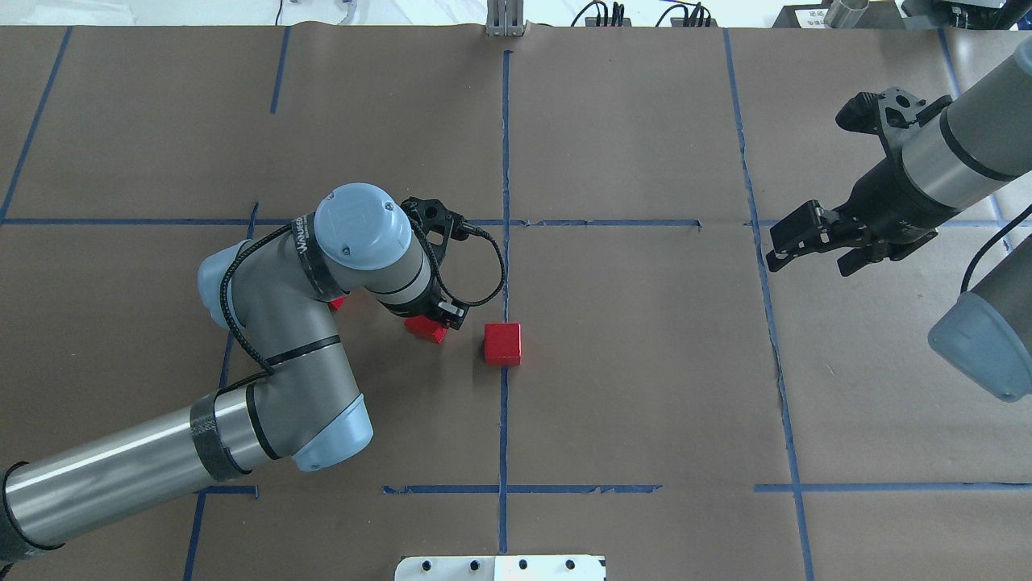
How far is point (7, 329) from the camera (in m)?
0.824
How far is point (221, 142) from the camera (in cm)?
94.0
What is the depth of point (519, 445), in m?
0.774
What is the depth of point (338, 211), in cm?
49.2
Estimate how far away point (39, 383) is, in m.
0.796
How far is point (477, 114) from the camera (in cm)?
97.4
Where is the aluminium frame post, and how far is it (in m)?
(505, 18), 0.990 m
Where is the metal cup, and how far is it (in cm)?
(842, 14), 107.6 cm
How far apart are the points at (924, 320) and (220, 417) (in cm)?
94.2
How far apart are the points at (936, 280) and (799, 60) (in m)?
0.451
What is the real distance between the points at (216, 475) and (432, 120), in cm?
66.7
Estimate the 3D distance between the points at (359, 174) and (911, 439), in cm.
91.4
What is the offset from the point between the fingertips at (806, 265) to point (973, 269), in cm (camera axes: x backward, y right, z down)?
8.0, 12.2, 0.7
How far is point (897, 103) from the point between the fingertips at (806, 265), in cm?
18.7
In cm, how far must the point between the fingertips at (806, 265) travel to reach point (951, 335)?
21.5
